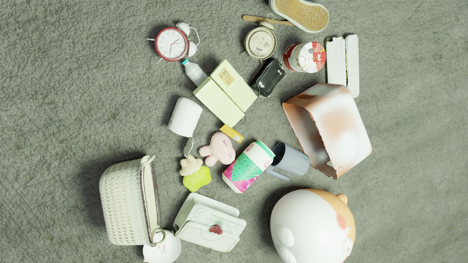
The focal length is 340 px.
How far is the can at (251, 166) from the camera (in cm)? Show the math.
Opposite edges: (267, 146), (229, 186)
True size ≈ 17.3 cm
Size in the image = √((267 − 229)² + (186 − 146)²) = 55 px
Depth = focal length × true size / size in the image = 340 × 17.3 / 55 = 106.9 cm
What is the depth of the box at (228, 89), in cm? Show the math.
Opposite edges: (205, 79), (244, 116)
True size ≈ 15.7 cm
Size in the image = √((244 − 205)² + (116 − 79)²) = 54 px
Depth = focal length × true size / size in the image = 340 × 15.7 / 54 = 98.9 cm
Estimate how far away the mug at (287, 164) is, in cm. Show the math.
Opposite edges: (271, 150), (309, 165)
True size ≈ 13.2 cm
Size in the image = √((309 − 271)² + (165 − 150)²) = 41 px
Depth = focal length × true size / size in the image = 340 × 13.2 / 41 = 109.5 cm
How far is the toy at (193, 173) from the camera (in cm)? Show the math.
Opposite edges: (188, 155), (205, 185)
True size ≈ 10.6 cm
Size in the image = √((205 − 188)² + (185 − 155)²) = 34 px
Depth = focal length × true size / size in the image = 340 × 10.6 / 34 = 106.0 cm
